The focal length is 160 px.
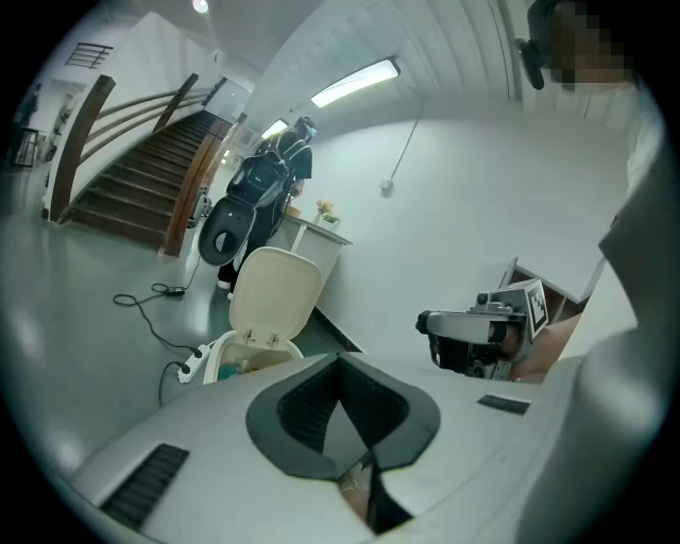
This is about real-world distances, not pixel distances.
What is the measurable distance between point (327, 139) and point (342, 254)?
217.4 centimetres

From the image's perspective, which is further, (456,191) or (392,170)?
(392,170)

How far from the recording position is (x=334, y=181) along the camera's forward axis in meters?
1.808

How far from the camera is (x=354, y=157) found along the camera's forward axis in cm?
166.2

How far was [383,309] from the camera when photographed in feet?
3.646

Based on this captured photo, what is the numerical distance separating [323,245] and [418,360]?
959 mm

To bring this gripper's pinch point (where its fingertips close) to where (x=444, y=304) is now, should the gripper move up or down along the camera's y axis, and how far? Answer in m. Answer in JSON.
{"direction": "down", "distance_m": 0.140}

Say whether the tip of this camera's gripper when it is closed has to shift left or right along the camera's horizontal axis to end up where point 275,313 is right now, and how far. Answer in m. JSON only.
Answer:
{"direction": "left", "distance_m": 0.170}

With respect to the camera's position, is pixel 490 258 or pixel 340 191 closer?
pixel 490 258

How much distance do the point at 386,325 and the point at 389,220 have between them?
0.806m

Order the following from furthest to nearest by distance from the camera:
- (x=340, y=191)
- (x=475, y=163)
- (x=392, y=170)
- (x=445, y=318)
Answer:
(x=340, y=191) → (x=392, y=170) → (x=475, y=163) → (x=445, y=318)

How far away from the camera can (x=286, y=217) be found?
123.7 centimetres

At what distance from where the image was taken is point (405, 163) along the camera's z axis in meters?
1.209

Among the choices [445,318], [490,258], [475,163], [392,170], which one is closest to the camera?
[445,318]

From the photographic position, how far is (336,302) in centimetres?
140.5

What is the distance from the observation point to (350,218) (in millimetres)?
1502

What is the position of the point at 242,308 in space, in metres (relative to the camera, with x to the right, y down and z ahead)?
(-0.224, 0.083, 0.329)

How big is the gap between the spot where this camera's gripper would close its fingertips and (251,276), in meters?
0.288

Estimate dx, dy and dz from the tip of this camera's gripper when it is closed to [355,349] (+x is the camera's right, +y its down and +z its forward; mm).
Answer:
(103, 545, 1063)

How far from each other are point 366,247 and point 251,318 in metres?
1.103

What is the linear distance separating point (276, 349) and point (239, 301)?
0.528ft

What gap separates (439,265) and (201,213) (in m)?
3.621

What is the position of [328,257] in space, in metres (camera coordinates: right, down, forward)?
(-0.084, -0.101, 1.099)

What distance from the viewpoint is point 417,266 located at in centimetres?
101.6

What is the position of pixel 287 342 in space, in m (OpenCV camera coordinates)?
(-0.147, 0.193, 0.406)

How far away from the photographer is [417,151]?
45.13 inches

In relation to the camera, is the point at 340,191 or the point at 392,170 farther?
the point at 340,191
